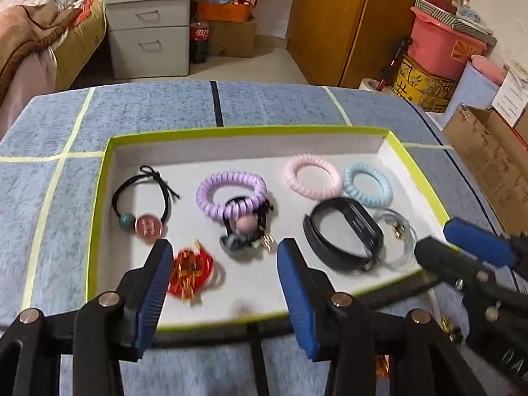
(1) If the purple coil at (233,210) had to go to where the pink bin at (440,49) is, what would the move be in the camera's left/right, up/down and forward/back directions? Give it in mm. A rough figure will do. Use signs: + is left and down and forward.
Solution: (-745, -458, +484)
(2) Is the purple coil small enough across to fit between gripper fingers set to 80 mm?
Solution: yep
